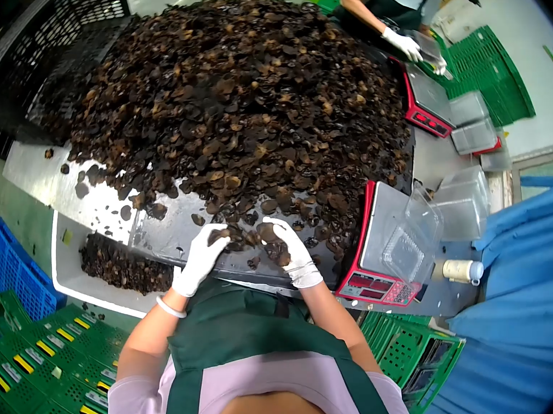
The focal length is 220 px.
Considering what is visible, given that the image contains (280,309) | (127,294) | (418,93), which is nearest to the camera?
(280,309)

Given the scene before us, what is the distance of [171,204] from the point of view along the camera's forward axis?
0.487m

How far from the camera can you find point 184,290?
38.7 centimetres

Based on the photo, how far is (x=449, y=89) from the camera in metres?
1.036

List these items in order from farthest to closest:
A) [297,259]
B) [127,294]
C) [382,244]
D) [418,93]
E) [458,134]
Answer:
[458,134], [127,294], [418,93], [382,244], [297,259]

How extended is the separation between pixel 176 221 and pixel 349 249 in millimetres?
448

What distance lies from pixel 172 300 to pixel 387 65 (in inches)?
45.24

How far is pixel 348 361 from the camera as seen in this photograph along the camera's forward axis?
0.225m

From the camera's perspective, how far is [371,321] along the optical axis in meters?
0.788

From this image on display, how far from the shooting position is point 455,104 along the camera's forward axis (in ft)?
2.501

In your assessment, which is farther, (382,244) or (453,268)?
(453,268)

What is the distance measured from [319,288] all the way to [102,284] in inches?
36.57

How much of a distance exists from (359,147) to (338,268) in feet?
1.120

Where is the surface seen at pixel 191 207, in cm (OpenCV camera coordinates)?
(-20.0, 0.0, 49.8)

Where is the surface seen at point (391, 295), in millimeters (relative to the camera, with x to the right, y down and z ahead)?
(340, 256, 550)

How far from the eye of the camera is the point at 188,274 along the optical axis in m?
0.405

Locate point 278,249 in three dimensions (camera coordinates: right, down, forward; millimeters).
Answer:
(5, 86, 445)

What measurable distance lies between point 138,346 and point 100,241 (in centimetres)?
78.2

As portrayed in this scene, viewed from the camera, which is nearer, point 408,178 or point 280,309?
point 280,309

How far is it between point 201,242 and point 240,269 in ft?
0.415

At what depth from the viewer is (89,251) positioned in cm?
76.3

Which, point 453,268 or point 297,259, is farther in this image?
point 453,268

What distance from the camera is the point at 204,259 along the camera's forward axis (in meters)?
0.422
